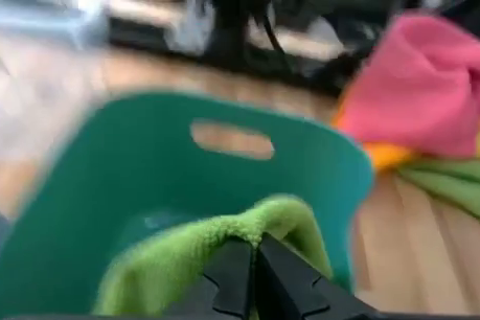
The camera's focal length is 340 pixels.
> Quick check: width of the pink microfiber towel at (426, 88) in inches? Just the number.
5.4
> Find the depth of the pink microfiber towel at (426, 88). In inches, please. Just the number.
14.6
